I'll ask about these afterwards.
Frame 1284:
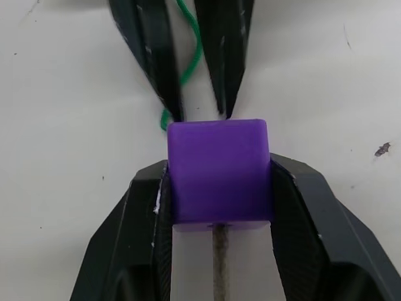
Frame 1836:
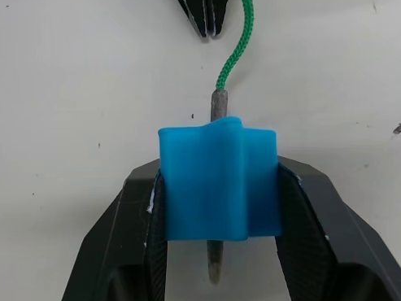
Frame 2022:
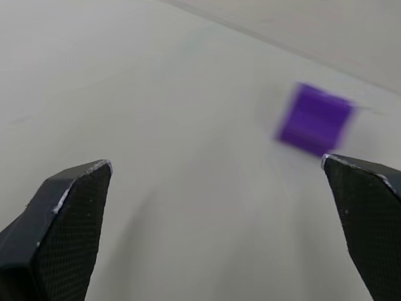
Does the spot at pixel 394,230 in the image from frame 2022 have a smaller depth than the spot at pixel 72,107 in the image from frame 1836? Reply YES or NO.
YES.
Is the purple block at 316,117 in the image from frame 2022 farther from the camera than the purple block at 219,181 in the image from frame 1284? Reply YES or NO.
YES.
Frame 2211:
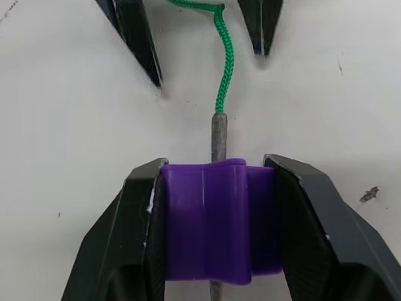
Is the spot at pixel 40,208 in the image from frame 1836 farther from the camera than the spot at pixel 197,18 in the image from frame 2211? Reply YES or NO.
NO.
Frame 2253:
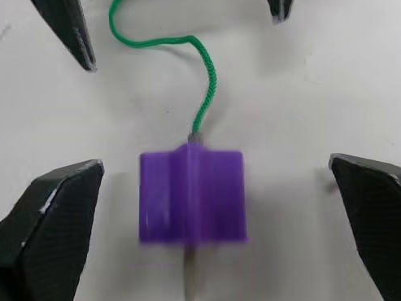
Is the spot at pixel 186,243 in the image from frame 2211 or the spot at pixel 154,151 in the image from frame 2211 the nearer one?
spot at pixel 186,243 in the image from frame 2211
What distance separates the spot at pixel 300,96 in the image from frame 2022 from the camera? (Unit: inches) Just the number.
7
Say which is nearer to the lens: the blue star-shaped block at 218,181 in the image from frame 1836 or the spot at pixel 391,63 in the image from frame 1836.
blue star-shaped block at 218,181 in the image from frame 1836
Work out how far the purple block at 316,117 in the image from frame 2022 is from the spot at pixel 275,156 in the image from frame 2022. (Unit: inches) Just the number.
1
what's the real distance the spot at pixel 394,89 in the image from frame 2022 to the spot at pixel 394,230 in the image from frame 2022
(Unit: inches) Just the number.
6
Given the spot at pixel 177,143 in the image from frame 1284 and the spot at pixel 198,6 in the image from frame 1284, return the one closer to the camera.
spot at pixel 177,143 in the image from frame 1284
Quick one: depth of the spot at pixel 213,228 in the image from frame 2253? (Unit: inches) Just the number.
3
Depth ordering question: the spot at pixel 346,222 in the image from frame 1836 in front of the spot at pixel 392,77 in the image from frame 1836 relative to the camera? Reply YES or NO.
YES.
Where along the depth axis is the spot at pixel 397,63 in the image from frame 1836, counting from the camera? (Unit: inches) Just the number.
4
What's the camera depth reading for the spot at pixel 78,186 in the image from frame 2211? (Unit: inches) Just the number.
4
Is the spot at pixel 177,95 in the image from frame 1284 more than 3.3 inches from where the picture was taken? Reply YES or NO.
YES.
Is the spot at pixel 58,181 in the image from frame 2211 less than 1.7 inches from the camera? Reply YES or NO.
NO.
